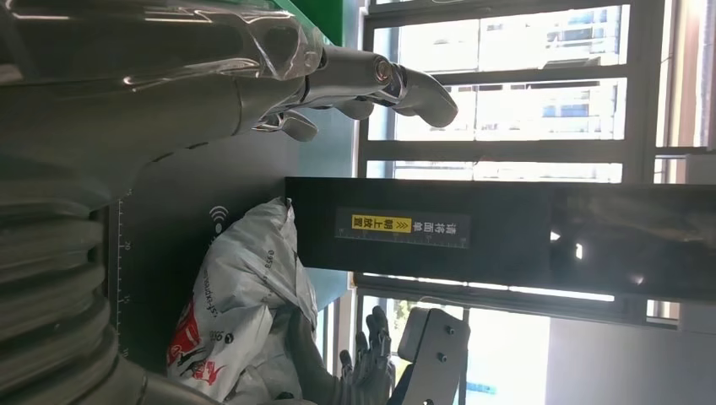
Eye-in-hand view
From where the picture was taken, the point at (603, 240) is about 0.465 m away.
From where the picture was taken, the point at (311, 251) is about 0.604 m away.
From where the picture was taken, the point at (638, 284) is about 0.454 m away.
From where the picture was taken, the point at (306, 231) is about 0.607 m away.
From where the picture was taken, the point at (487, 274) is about 0.508 m away.
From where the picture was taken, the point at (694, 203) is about 0.440 m away.
